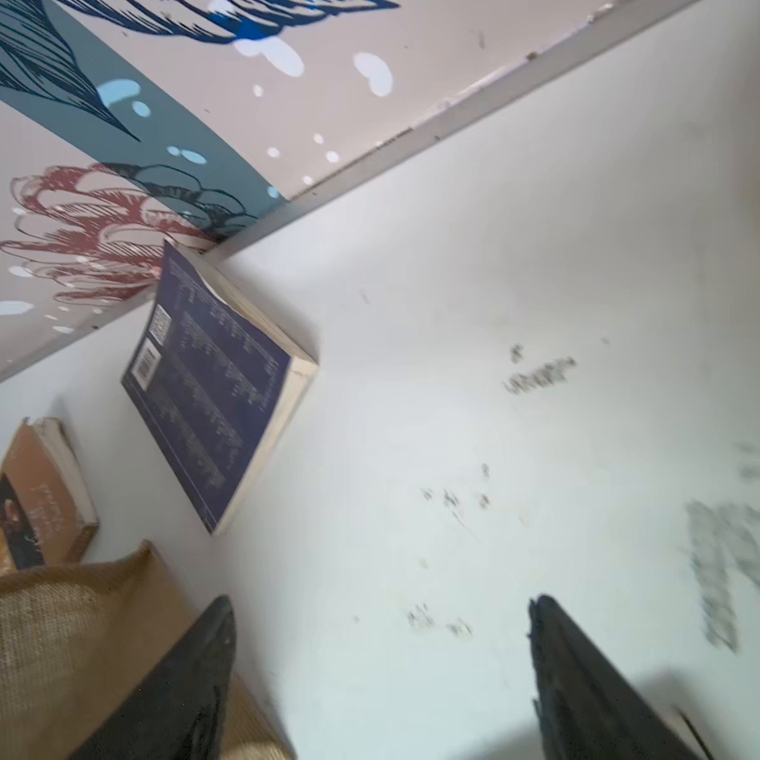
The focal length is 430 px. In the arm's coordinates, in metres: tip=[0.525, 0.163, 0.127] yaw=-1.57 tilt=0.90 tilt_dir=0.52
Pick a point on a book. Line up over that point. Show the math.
Book: at (216, 378)
Going straight down, the gripper lands at: (520, 566)
Gap right in the image: about -0.200 m
Gap up in the image: about 0.104 m
Image right, in the arm's axes = (cos(yaw), sin(yaw)) = (cos(-1.57), sin(-1.57)) = (0.001, -1.000)
Image up, in the arm's axes = (-sin(yaw), cos(yaw)) = (1.000, 0.001)
Move = gap right * image right + gap up * image up = -0.200 * (0.001, -1.000) + 0.104 * (1.000, 0.001) = (0.104, 0.200) m
Target = tip + move = (0.525, 0.163) + (0.104, 0.200) = (0.629, 0.363) m
Length of the move = sqrt(0.104^2 + 0.200^2) = 0.225 m
Lined up to begin with (within 0.02 m)? 0.225 >= 0.02, so no
